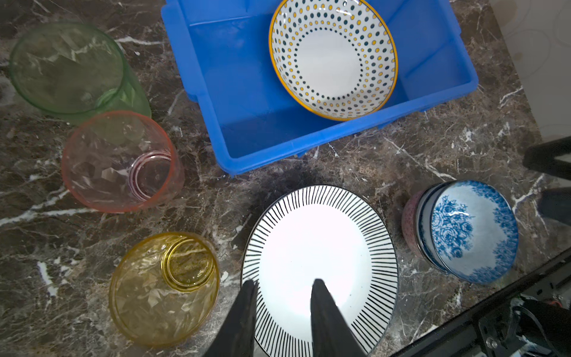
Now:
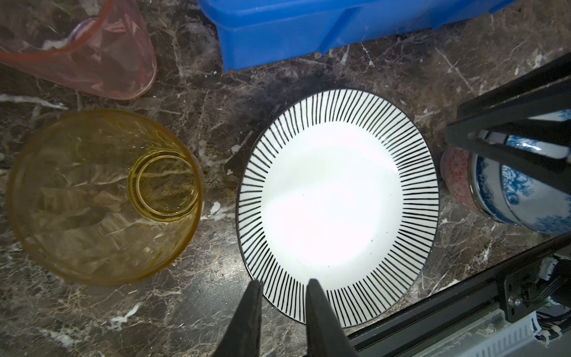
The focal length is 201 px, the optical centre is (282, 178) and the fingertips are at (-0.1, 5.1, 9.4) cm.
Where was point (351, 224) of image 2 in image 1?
[331, 282]
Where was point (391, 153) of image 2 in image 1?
[356, 223]
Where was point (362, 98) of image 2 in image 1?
[327, 189]
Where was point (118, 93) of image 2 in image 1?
[159, 199]
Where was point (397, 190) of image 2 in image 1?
[365, 251]
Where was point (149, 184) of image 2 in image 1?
[176, 262]
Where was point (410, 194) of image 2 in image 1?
[375, 254]
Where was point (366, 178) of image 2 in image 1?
[340, 243]
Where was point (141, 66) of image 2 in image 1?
[176, 182]
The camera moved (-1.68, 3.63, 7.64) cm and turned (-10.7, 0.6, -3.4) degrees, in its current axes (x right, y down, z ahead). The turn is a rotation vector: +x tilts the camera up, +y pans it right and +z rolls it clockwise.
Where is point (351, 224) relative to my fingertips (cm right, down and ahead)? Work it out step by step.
Same point in image 1: (331, 282)
Lens distortion: small
Without the rotation = (331, 282) rotated by (10.7, -0.6, 3.4) degrees = (321, 240)
Parallax in x = 321 - 351 = -30 px
Pixels from centre = 321 - 282 = 39 px
Depth = (focal length × move right - pixels from centre × move ahead) / parallax = (201 × (-1.68) - 39 × 7.64) / (-30) = (-337.68 - 297.96) / (-30) = -635.64 / (-30) = 21.2 cm
Right of the camera ≈ 7.3 cm
Down from the camera ≈ 4.6 cm
Offset = (right, down, depth) - fingertips = (7.3, 4.6, 21.2) - (-0.1, 5.1, 9.4) = (7.4, -0.5, 11.8) cm
If I closed now, would that point be between the fingertips? no
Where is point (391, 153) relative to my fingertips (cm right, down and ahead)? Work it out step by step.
Same point in image 1: (356, 223)
Lens distortion: small
Without the rotation = (356, 223) rotated by (10.7, -0.6, 3.4) degrees = (350, 189)
Parallax in x = 350 - 391 = -41 px
Pixels from centre = 350 - 282 = 68 px
Depth = (focal length × move right - pixels from centre × move ahead) / parallax = (201 × (-1.68) - 68 × 7.64) / (-41) = (-337.68 - 519.52) / (-41) = -857.2 / (-41) = 20.9 cm
Right of the camera = (x - centre x) × depth / focal length = (391 - 282) × 20.9 / 201 = 11.3 cm
Down from the camera = (y - centre y) × depth / focal length = (153 - 178) × 20.9 / 201 = -2.6 cm
Offset = (right, down, depth) - fingertips = (11.3, -2.6, 20.9) - (-0.1, 5.1, 9.4) = (11.4, -7.7, 11.5) cm
If I closed now, would that point be between the fingertips? no
